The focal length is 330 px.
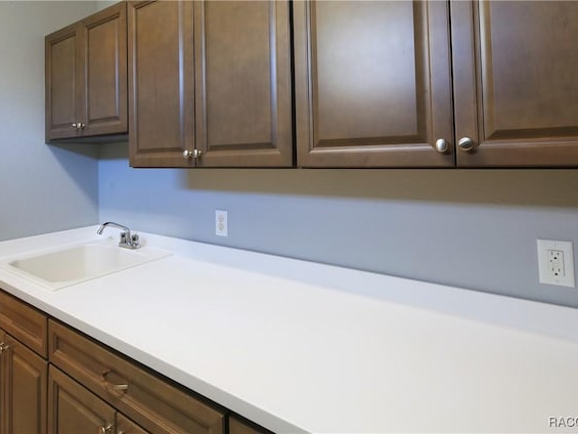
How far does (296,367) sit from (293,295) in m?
0.44

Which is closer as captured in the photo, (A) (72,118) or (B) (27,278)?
(B) (27,278)

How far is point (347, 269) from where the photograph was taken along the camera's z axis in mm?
1211

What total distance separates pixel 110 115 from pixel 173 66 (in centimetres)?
47

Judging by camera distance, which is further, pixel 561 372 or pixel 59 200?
pixel 59 200

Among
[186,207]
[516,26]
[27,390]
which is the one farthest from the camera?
[186,207]

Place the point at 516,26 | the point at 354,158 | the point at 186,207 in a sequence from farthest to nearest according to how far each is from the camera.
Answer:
the point at 186,207 → the point at 354,158 → the point at 516,26

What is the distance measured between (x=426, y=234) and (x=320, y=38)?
2.24 ft

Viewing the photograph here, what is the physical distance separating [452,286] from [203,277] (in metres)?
0.92

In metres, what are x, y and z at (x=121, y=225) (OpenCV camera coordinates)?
(-0.99, 0.05, 1.97)

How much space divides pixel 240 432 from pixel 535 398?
1.93 ft

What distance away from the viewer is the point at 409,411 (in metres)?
0.61

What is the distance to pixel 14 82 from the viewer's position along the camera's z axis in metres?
1.79

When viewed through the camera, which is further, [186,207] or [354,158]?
[186,207]

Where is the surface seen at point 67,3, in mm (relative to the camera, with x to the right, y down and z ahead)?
(-1301, -1253, 1977)

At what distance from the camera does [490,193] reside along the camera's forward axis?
0.97 m

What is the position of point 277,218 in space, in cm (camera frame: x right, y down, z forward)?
(-5, 1, 141)

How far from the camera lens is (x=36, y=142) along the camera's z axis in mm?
1883

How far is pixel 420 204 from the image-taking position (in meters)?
1.08

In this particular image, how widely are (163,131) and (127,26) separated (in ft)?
1.76

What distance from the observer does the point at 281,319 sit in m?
0.99

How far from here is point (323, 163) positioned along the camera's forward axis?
3.11 ft

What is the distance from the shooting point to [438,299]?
3.38ft
